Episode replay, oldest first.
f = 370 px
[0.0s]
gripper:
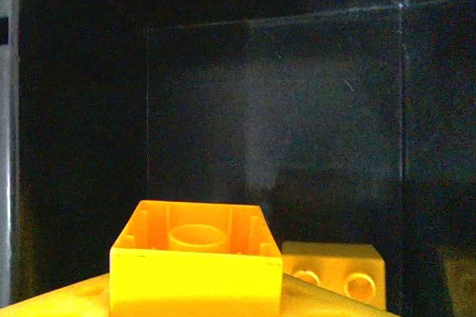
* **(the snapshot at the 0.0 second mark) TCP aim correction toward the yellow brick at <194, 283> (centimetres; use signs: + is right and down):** [+0.0, -2.1]
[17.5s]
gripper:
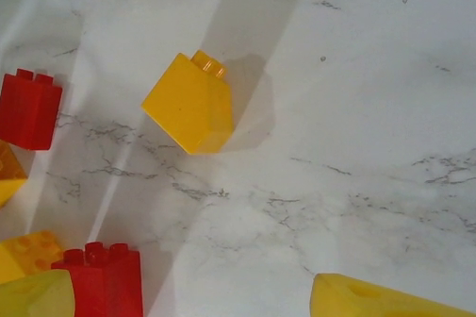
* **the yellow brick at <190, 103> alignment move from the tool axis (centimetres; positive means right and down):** [-0.1, -2.6]
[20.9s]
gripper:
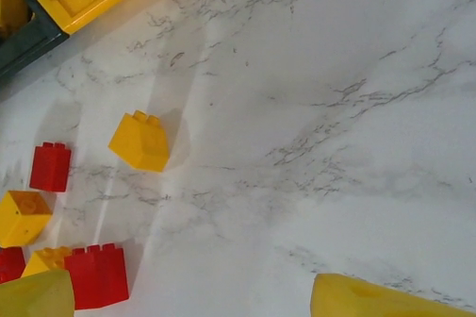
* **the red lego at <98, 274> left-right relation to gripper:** left
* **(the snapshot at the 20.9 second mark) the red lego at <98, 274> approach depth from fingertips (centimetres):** 12.8
